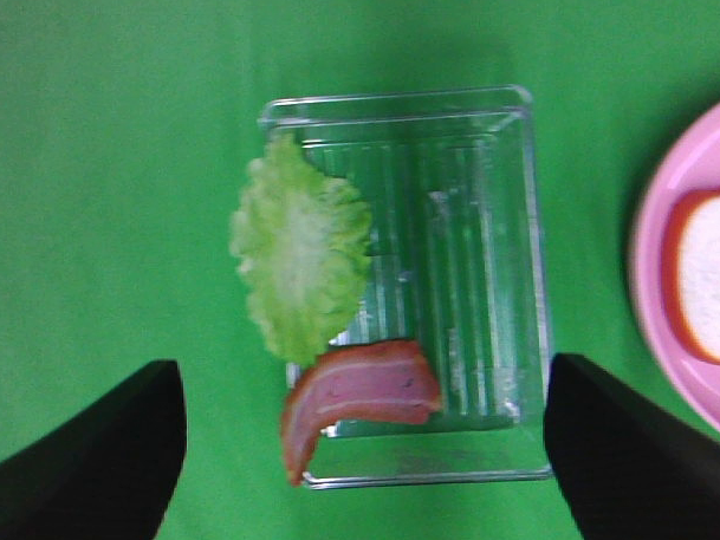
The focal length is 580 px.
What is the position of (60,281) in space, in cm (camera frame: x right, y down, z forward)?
(-17.2, 0.7, 34.1)

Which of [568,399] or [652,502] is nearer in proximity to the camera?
[652,502]

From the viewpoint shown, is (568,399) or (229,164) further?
(229,164)

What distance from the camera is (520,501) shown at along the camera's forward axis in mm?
356

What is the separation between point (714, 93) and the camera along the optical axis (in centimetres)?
33.0

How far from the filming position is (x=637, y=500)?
0.291 feet

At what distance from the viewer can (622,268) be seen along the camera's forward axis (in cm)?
34.1

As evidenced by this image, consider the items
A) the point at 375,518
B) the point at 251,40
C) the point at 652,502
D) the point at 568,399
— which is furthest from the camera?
the point at 375,518

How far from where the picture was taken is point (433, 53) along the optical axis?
0.33 metres

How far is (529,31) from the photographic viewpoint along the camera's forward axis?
1.072ft

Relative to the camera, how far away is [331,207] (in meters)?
0.33

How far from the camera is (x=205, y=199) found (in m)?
0.34

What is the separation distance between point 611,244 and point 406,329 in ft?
0.42

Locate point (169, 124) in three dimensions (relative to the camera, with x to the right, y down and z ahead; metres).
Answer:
(-0.108, -0.083, 0.332)

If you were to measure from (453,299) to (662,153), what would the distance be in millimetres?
146

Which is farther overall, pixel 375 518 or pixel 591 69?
pixel 375 518

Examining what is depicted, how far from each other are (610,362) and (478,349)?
7.8 centimetres

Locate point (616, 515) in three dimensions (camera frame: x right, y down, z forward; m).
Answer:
(0.041, 0.039, 0.096)

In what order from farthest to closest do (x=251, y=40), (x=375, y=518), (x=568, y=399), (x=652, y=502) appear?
(x=375, y=518)
(x=251, y=40)
(x=568, y=399)
(x=652, y=502)

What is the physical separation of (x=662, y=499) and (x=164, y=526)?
1.110ft

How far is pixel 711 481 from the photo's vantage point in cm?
7.4

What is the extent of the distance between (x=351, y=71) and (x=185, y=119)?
3.90 inches

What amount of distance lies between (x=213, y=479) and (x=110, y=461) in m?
0.28
